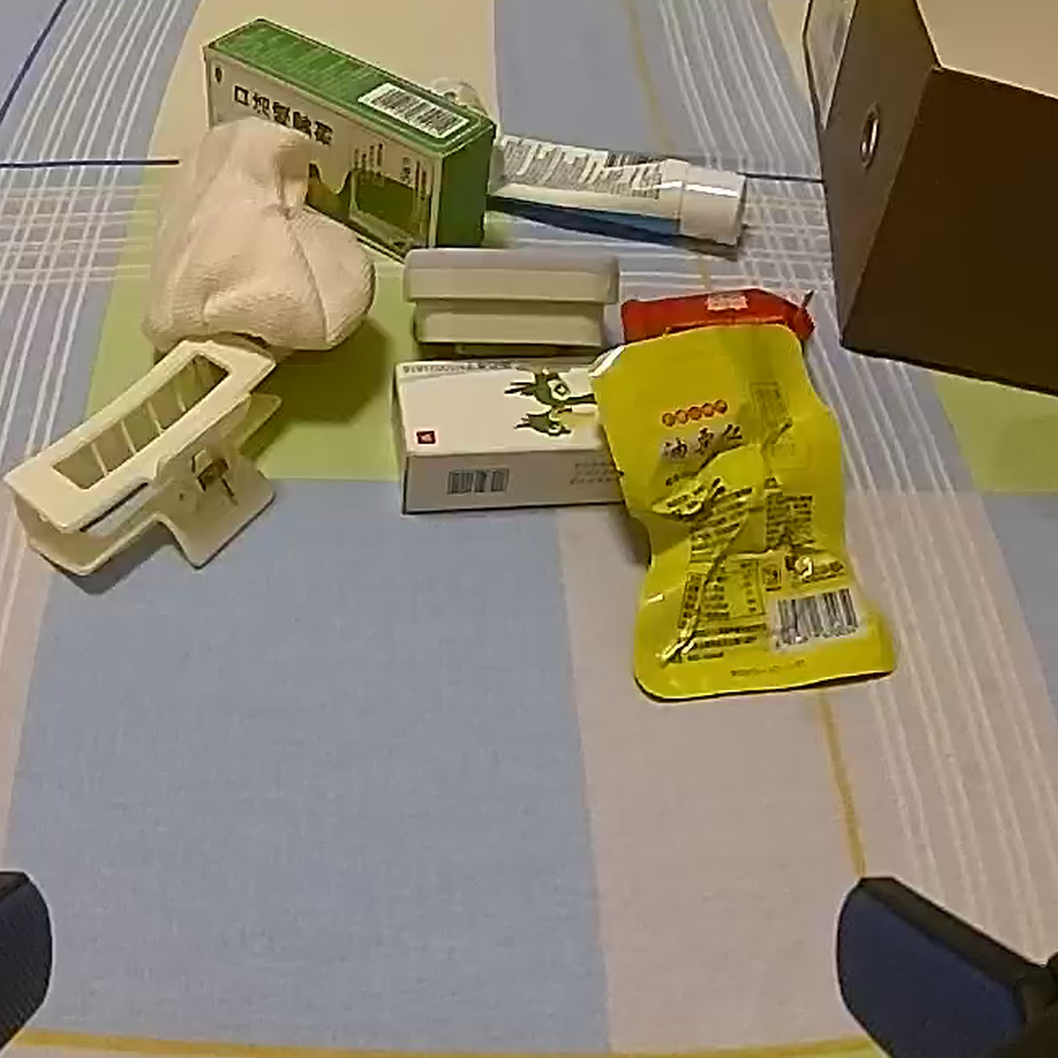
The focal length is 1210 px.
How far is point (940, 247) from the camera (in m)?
0.372
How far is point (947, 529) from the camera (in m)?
0.371
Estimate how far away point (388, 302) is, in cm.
41.7
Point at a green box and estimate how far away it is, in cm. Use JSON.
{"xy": [401, 157], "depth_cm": 39.5}
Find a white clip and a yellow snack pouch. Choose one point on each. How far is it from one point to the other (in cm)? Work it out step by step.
White clip: at (157, 457), depth ≈ 32.5 cm
Yellow snack pouch: at (716, 422), depth ≈ 33.4 cm
Offset across the image ≈ 15.6 cm
Depth offset = 33.4 - 32.5 = 0.9 cm
Total distance = sqrt(offset across the image^2 + depth offset^2) = sqrt(15.6^2 + 0.9^2) = 15.6 cm
